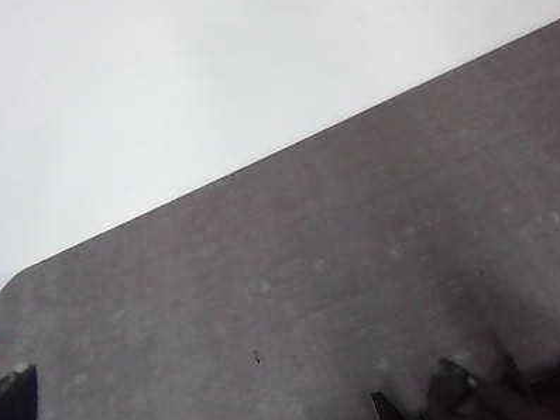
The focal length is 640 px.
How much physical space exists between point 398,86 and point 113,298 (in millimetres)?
444

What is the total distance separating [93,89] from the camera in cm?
72.4

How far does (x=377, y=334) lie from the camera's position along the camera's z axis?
2.057ft

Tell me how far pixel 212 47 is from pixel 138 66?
0.085 meters

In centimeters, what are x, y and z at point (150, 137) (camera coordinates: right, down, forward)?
(-16.0, -8.9, 78.6)

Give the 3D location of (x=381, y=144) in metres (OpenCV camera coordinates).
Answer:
(0.122, -0.078, 0.790)

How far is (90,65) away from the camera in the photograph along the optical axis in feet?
2.306

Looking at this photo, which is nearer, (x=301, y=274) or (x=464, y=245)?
(x=464, y=245)

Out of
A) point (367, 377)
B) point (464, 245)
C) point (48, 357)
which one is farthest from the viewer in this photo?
point (48, 357)

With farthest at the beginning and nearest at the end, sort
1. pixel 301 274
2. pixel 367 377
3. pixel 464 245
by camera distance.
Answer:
pixel 301 274 → pixel 464 245 → pixel 367 377

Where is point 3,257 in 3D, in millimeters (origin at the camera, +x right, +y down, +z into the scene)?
(-379, 64, 856)

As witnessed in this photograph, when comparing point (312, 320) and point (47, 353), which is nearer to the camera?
point (312, 320)

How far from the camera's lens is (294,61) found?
766mm

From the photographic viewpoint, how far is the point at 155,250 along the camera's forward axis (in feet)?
2.662

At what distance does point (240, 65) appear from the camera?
751mm

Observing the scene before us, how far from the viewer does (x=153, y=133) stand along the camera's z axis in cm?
78.3

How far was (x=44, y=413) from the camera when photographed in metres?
0.704

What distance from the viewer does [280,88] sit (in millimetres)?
785

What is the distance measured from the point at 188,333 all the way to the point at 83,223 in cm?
24.9

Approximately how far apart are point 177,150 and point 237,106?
0.096 m

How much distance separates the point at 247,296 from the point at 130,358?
0.500 ft

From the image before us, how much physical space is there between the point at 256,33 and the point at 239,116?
0.109 meters

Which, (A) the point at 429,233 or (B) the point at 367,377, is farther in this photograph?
(A) the point at 429,233
